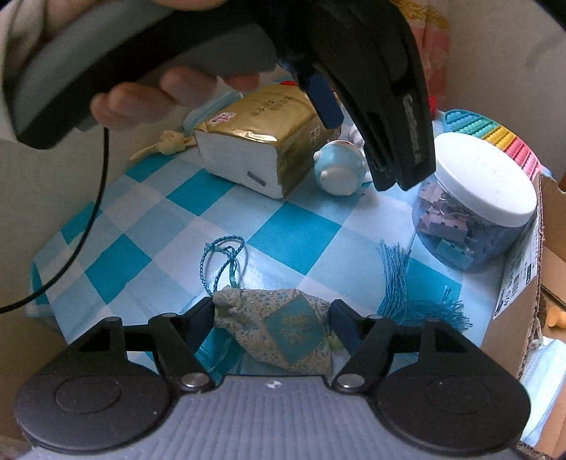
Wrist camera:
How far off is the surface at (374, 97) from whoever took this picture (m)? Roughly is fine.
0.07
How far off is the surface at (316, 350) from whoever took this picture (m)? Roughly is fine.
0.13
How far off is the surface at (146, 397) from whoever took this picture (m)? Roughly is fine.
0.05
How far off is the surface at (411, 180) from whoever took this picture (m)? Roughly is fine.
0.10
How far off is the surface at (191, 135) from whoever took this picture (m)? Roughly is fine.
0.32
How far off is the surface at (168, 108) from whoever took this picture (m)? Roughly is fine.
0.09
